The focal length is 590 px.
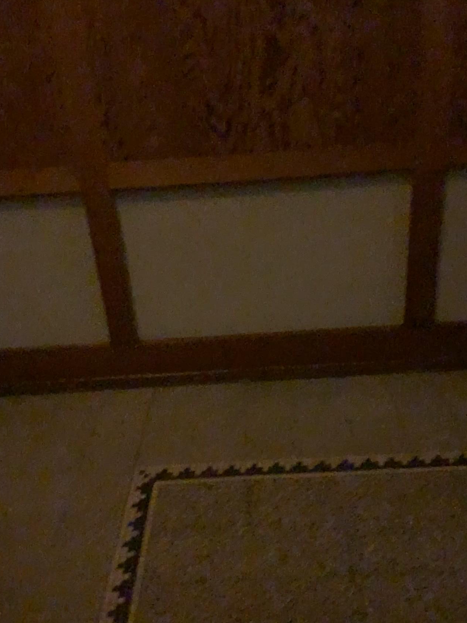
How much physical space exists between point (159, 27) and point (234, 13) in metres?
0.26

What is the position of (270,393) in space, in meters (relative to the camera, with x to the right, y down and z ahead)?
(0.16, 0.35, 2.51)

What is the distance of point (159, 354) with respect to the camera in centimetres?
257

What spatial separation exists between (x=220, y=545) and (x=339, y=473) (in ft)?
1.64

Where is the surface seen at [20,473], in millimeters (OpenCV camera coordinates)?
(-773, 590, 2174)

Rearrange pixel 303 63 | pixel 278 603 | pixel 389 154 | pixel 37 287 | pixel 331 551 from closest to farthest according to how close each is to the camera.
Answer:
pixel 278 603 → pixel 331 551 → pixel 303 63 → pixel 389 154 → pixel 37 287

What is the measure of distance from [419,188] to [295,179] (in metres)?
0.48

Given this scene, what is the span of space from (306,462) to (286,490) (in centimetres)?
16

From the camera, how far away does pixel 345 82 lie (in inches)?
81.5

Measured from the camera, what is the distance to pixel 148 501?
1991mm

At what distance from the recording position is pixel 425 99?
82.4 inches

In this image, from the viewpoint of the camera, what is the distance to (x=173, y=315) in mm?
2512

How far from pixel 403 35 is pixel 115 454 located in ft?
5.95

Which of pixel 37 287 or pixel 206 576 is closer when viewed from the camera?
pixel 206 576

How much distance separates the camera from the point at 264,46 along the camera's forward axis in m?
2.02

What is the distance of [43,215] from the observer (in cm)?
232

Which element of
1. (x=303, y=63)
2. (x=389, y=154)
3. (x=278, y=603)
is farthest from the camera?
(x=389, y=154)

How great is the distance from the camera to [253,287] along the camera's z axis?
96.5 inches

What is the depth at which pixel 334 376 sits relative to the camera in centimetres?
256

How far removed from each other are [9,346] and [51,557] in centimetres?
106

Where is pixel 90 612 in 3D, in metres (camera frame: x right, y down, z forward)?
(-0.39, 0.82, 1.62)

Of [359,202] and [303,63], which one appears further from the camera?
[359,202]
